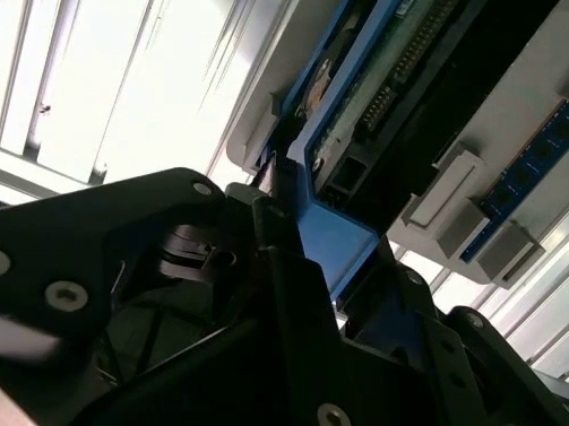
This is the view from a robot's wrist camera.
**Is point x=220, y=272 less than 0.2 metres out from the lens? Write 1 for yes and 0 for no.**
1

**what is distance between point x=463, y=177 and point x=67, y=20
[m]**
0.236 metres

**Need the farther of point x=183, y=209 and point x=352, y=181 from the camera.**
Point x=352, y=181

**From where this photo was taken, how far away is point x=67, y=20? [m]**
0.237 metres

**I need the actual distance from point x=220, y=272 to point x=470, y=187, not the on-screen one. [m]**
0.209 metres

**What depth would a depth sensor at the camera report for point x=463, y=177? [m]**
0.265 metres

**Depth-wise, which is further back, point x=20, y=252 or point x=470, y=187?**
Point x=470, y=187

